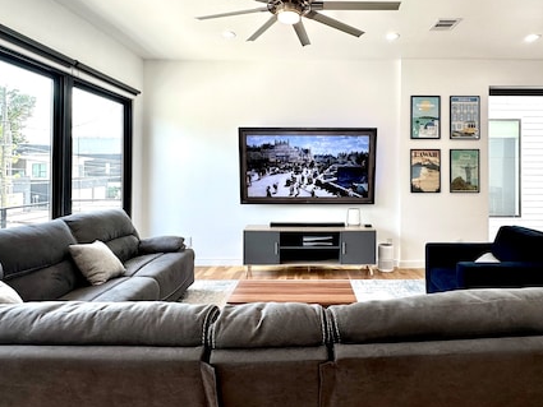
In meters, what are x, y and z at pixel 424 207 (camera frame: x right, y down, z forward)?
(2.14, 0.05, 5.05)

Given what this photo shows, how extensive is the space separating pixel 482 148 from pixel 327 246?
2532 millimetres

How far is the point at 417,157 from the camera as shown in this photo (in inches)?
197

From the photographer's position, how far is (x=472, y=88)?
16.0 feet

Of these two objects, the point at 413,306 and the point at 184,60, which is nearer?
the point at 413,306

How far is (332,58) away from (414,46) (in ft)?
3.61

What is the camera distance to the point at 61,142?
12.9ft

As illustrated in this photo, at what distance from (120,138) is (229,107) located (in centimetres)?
149

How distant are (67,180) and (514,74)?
5.69 meters

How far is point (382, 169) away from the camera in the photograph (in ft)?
16.9

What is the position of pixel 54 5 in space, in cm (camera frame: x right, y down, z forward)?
(-197, -183, 357)

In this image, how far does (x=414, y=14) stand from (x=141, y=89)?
3.75 metres

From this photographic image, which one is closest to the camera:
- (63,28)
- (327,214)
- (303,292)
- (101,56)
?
(303,292)

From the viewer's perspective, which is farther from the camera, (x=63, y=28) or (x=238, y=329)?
(x=63, y=28)

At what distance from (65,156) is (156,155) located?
1.60 m

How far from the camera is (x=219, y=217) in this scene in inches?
215

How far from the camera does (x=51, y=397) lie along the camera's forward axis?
3.72 ft

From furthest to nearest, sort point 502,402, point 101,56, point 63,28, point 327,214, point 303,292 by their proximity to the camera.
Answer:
1. point 327,214
2. point 101,56
3. point 63,28
4. point 303,292
5. point 502,402

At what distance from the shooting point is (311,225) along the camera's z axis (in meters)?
5.06

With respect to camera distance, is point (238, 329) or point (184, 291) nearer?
point (238, 329)

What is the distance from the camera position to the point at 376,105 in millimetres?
5113

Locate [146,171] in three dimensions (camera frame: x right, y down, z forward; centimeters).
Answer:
(-175, -47, 552)

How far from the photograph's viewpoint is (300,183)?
521 centimetres
